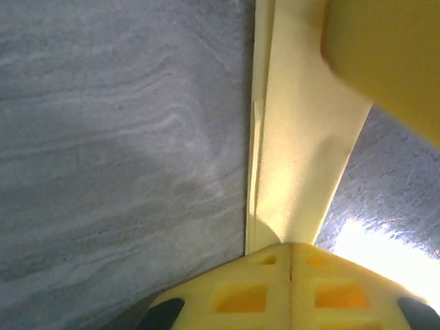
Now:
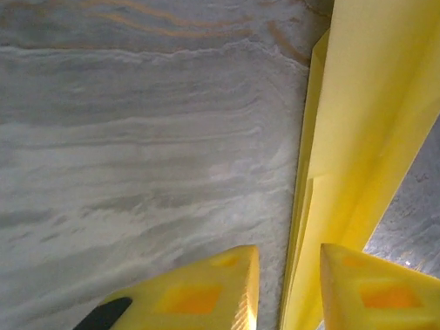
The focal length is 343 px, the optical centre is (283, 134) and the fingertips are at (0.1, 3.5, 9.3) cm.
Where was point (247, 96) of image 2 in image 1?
[148, 58]
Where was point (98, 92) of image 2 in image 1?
out of view
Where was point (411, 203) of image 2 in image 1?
[425, 190]
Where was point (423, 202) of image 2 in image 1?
[439, 185]
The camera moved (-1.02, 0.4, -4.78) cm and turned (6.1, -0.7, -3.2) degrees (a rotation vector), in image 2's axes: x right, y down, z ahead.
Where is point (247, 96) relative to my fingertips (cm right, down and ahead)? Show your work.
Same point in image 1: (148, 58)
Lens distortion: small
With the camera's turn undone = (148, 58) rotated by (-6.1, 0.7, 3.2) degrees = (159, 89)
Parallax in x = 159 - 247 = -88 px
Pixels from centre = 159 - 283 = -124 px
Depth = (focal length * move right - pixels from centre * move ahead) / parallax = (343 * (-1.02) - (-124) * (-4.78)) / (-88) = (-349.86 - 592.72) / (-88) = -942.58 / (-88) = 10.7 cm
Right of the camera = (x - centre x) * depth / focal length = (247 - 283) * 10.7 / 343 = -1.1 cm
Down from the camera = (y - centre y) * depth / focal length = (96 - 134) * 10.7 / 343 = -1.2 cm
Offset = (right, down, depth) - fingertips = (-1.1, -1.2, 10.7) - (0.1, 3.5, 9.3) = (-1.2, -4.7, 1.4) cm
Between the fingers? no
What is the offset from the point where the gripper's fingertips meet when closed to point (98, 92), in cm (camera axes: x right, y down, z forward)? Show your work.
Same point in image 1: out of view, so can't triangulate
Estimated depth ~ 7.7 cm
Right of the camera = (x - centre x) * depth / focal length = (98 - 283) * 7.7 / 343 = -4.2 cm
Down from the camera = (y - centre y) * depth / focal length = (92 - 134) * 7.7 / 343 = -0.9 cm
Offset = (right, down, depth) - fingertips = (-4.2, -0.9, 7.7) - (0.1, 3.5, 9.3) = (-4.3, -4.4, -1.6) cm
Between the fingers? no
